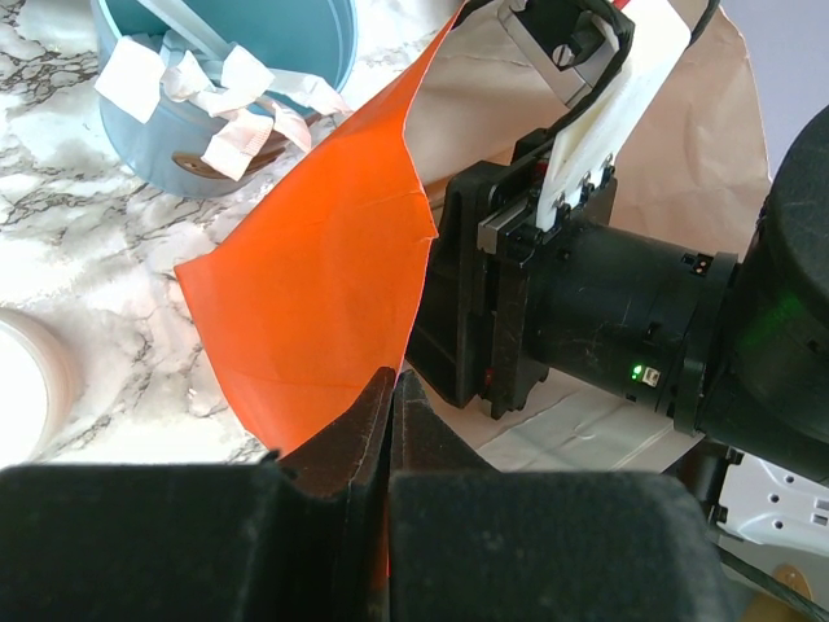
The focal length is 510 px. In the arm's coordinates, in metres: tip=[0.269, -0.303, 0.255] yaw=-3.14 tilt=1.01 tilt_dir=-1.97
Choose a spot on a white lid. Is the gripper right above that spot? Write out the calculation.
White lid: pixel (35, 379)
Where the gripper would land: (229, 349)
Error right in the picture: about -0.104 m
Error up in the picture: about -0.010 m
Picture right, in the arm's axes = (cos(yaw), sin(yaw)) = (cos(-3.14), sin(-3.14)) = (-1.000, -0.002)
Picture up, in the arm's axes = (-sin(yaw), cos(yaw)) = (0.002, -1.000)
Move = error right * picture right + error up * picture up = -0.104 * (-1.000, -0.002) + (-0.010) * (0.002, -1.000) = (0.104, 0.010) m
New position = tip + move = (0.269, -0.303) + (0.104, 0.010) = (0.373, -0.293) m
Distance to move = sqrt(0.104^2 + 0.010^2) = 0.104 m
Lined up (within 0.02 m)? 0.104 >= 0.02, so no
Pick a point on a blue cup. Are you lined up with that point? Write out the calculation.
Blue cup: pixel (298, 35)
Where the gripper would land: (229, 349)
Error right in the picture: about 0.012 m
Error up in the picture: about 0.172 m
Picture right, in the arm's axes = (cos(yaw), sin(yaw)) = (cos(-3.14), sin(-3.14)) = (-1.000, -0.002)
Picture up, in the arm's axes = (-sin(yaw), cos(yaw)) = (0.002, -1.000)
Move = error right * picture right + error up * picture up = 0.012 * (-1.000, -0.002) + 0.172 * (0.002, -1.000) = (-0.012, -0.172) m
New position = tip + move = (0.269, -0.303) + (-0.012, -0.172) = (0.257, -0.475) m
Distance to move = sqrt((-0.012)^2 + (-0.172)^2) = 0.172 m
Lined up (within 0.02 m)? 0.172 >= 0.02, so no
